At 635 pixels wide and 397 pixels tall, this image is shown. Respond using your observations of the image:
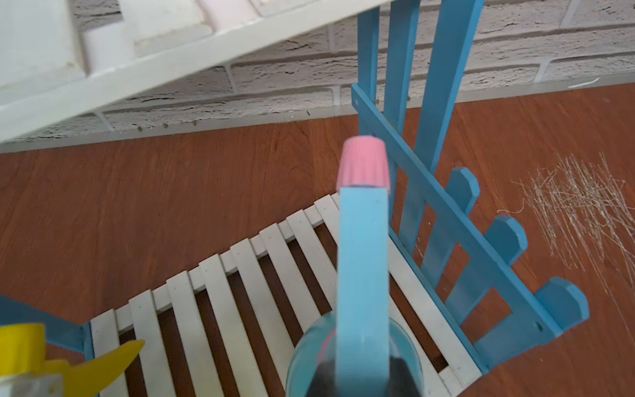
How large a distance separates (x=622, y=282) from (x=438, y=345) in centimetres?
20.8

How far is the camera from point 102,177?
449 millimetres

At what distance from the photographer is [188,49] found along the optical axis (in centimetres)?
9.4

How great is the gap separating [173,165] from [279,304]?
0.224 meters

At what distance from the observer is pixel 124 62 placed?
0.299 feet

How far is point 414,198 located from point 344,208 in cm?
18.5

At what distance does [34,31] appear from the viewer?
97 millimetres

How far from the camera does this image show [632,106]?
41.0 cm

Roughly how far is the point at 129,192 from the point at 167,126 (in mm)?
109

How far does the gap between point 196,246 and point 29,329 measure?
0.833ft

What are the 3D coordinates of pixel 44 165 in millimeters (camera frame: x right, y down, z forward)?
(-336, -41, 471)

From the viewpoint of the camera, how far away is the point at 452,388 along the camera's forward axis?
27.0cm

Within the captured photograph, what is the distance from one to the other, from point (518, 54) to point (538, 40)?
0.028 metres

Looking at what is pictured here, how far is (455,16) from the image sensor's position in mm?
144

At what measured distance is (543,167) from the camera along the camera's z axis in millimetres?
377

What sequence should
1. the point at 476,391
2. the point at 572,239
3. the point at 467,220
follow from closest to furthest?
the point at 467,220 → the point at 476,391 → the point at 572,239

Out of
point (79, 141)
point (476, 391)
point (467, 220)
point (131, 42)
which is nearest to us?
point (131, 42)

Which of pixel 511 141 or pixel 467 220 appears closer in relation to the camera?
pixel 467 220

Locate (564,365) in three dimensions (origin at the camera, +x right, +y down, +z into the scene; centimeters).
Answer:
(22.2, 14.0, 27.7)

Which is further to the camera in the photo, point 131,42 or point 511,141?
point 511,141

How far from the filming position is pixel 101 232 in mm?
408

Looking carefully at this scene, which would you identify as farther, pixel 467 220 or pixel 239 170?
pixel 239 170

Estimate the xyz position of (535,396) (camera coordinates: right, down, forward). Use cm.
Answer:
(18.8, 15.9, 27.0)
